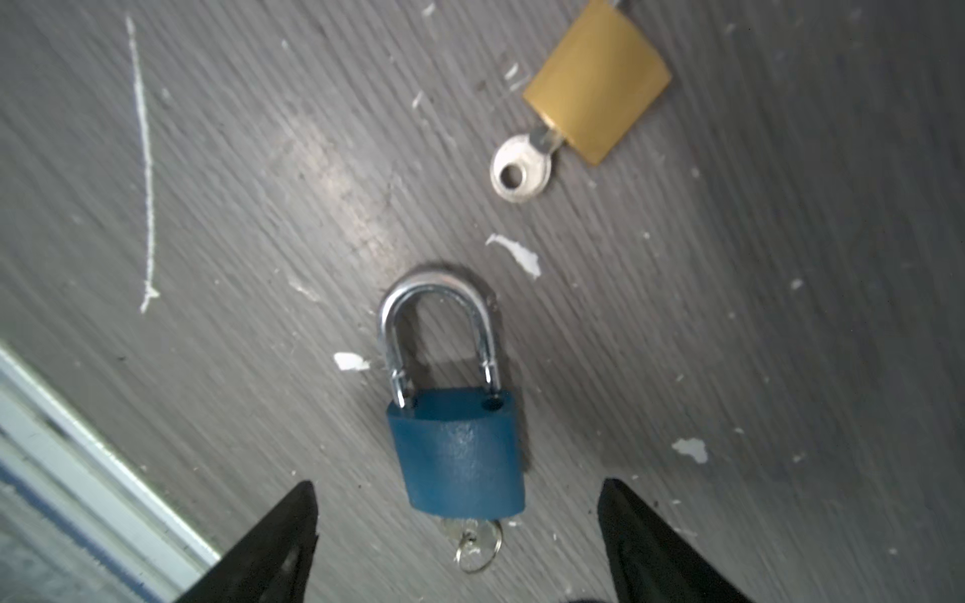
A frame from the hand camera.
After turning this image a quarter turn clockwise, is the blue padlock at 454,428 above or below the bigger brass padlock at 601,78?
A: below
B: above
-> B
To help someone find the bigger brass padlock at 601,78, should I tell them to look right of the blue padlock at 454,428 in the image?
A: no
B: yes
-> B
